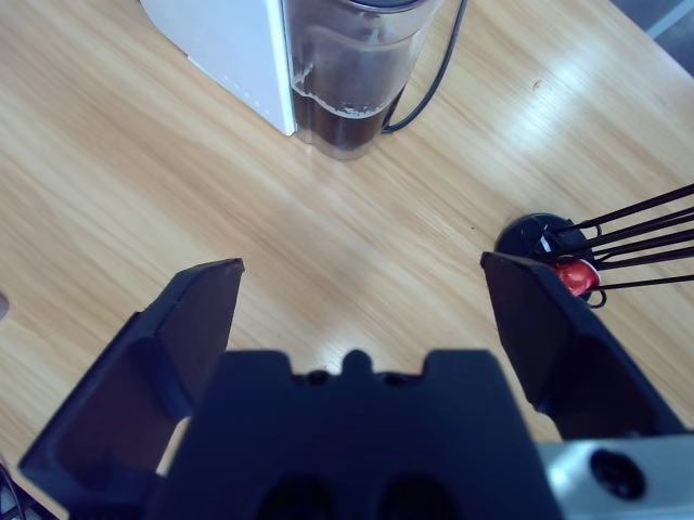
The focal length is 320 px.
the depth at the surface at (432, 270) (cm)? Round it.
~32 centimeters.
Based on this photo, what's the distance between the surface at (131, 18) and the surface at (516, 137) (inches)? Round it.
~16 inches.
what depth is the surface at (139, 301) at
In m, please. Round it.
~0.28 meters.
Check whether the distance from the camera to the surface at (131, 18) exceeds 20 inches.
No.
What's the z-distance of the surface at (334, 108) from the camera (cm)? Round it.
~24 centimeters.
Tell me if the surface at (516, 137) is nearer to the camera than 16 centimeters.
No.
